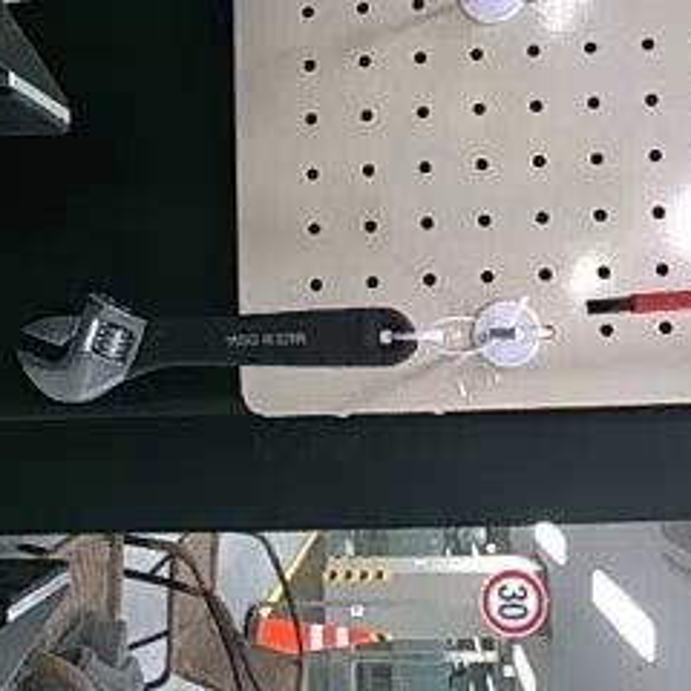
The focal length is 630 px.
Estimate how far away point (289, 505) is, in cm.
35.0
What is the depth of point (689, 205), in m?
0.310
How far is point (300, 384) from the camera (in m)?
0.317
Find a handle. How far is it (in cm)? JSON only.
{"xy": [326, 338], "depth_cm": 22.6}
